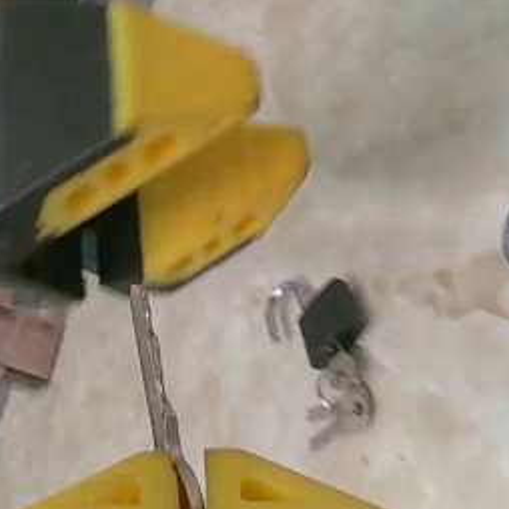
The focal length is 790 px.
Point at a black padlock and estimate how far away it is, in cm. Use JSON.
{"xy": [333, 319], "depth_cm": 34.5}
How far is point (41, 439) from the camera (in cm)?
62.0
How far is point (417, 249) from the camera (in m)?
0.333
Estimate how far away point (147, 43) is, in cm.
18.5
